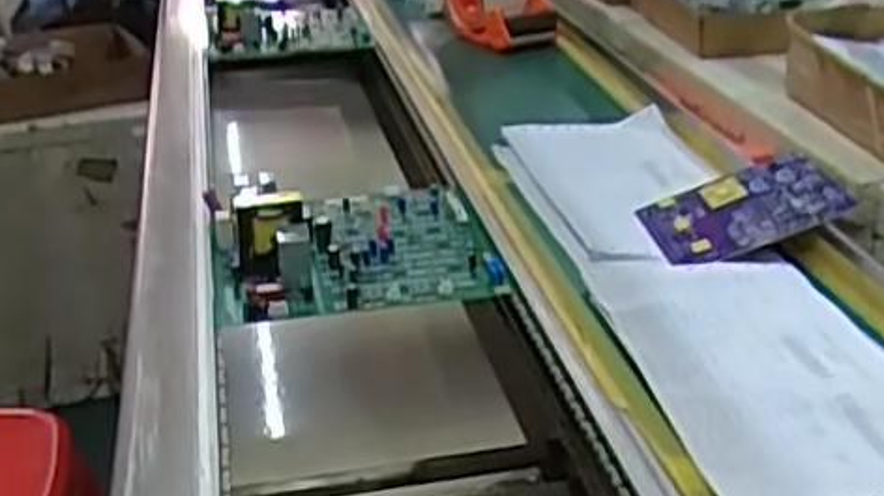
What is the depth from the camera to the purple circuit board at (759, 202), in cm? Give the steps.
Opposite edges: (655, 245), (833, 177)
Real size across the view ≈ 12.7 cm
Size in the image = √((833 − 655)² + (245 − 177)²) = 191 px
Focal length ≈ 1130 px
Depth = focal length × real size / size in the image = 1130 × 12.7 / 191 = 75.1 cm
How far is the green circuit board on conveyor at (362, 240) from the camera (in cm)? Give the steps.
Opposite edges: (215, 285), (501, 259)
Real size across the view ≈ 19.5 cm
Size in the image = √((501 − 215)² + (285 − 259)²) = 287 px
Depth = focal length × real size / size in the image = 1130 × 19.5 / 287 = 76.8 cm
